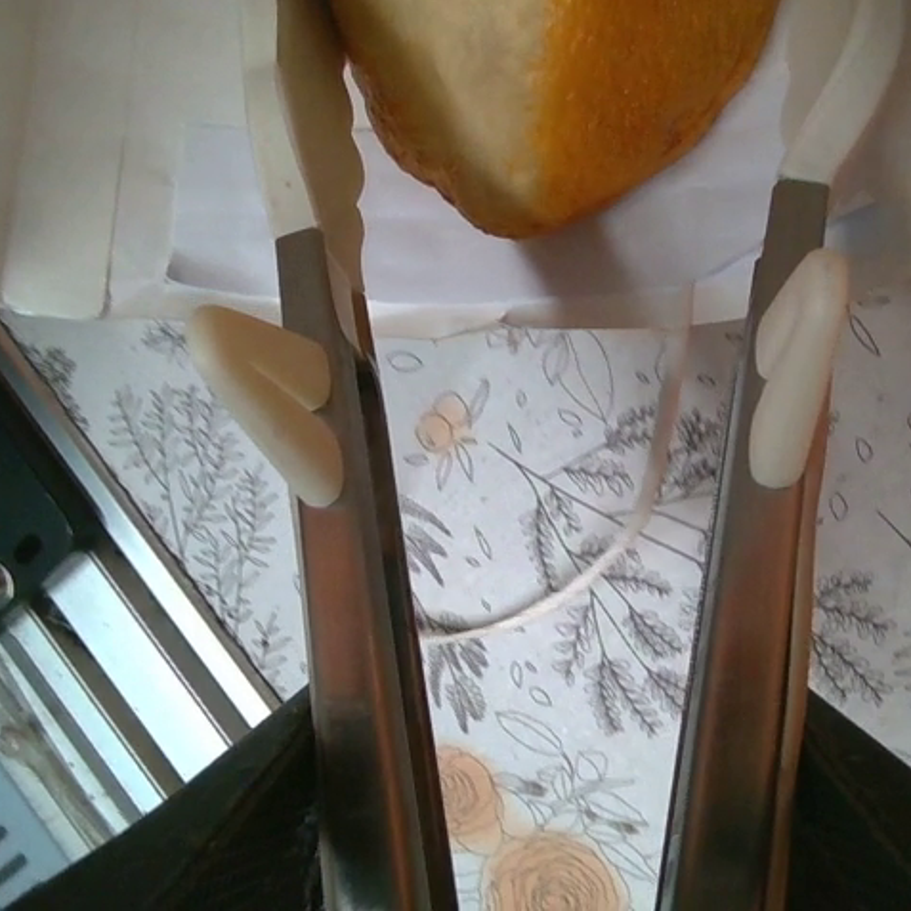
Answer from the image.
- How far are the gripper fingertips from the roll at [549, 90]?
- The gap is 8 cm.
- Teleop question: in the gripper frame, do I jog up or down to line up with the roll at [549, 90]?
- Move up.
